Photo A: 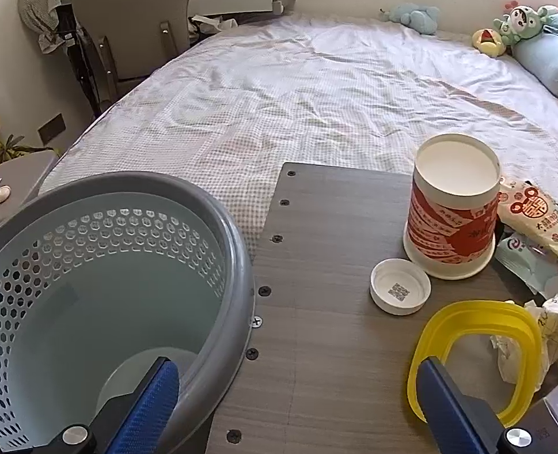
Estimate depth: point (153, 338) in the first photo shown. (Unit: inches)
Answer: 16.6 inches
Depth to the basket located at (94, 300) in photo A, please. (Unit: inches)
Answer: 14.3 inches
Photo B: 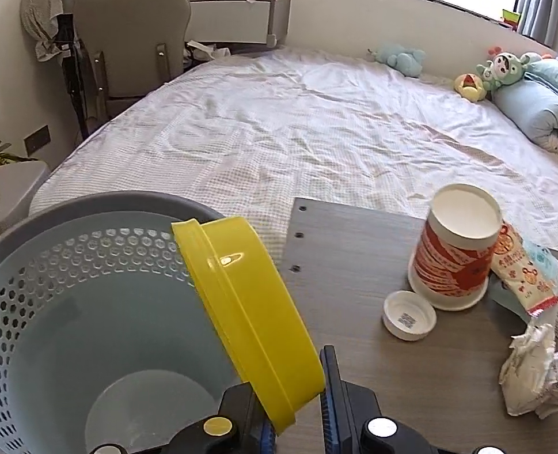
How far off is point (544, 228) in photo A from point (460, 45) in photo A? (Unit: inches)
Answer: 54.7 inches
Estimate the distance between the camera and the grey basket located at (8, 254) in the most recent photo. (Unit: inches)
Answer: 9.9 inches
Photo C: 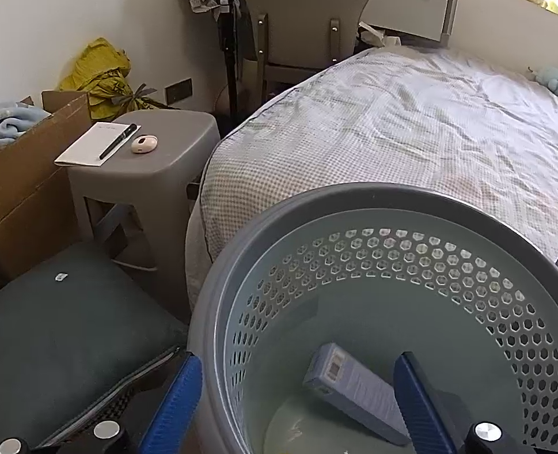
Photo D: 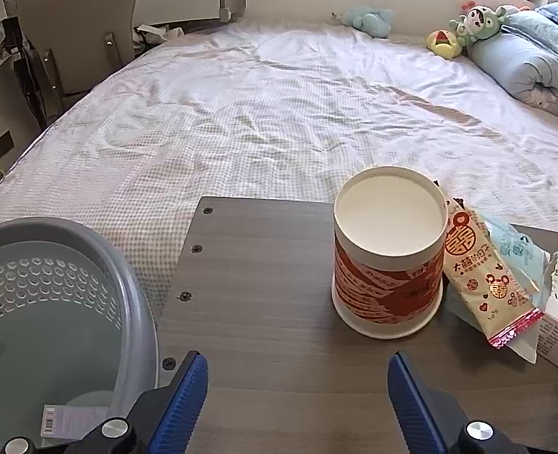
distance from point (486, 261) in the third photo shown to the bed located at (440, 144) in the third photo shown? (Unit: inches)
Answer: 15.8 inches
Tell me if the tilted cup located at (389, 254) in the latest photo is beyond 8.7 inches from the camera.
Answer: nope
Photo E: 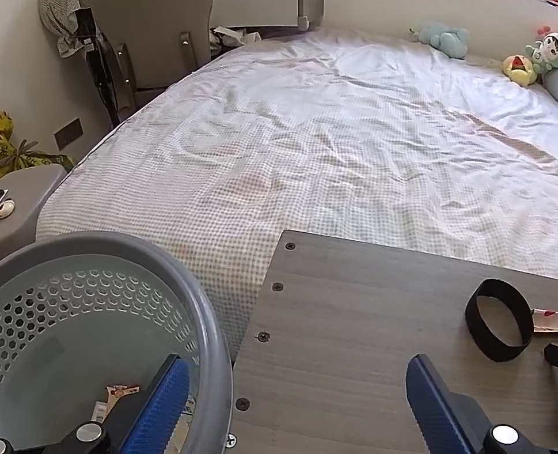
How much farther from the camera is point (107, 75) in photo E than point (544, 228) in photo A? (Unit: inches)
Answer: 42.8 inches
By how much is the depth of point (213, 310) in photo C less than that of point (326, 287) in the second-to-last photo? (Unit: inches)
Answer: 2.7 inches
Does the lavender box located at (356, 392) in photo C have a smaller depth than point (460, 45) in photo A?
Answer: yep
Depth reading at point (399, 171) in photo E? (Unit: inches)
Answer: 21.6 inches
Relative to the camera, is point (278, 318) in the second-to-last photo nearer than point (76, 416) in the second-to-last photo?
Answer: yep
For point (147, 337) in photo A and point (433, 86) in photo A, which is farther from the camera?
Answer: point (433, 86) in photo A
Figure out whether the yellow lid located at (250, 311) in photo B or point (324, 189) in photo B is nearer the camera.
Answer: the yellow lid located at (250, 311) in photo B
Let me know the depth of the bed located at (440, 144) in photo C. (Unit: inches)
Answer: 23.2 inches
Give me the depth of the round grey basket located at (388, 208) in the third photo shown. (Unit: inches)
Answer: 10.3 inches
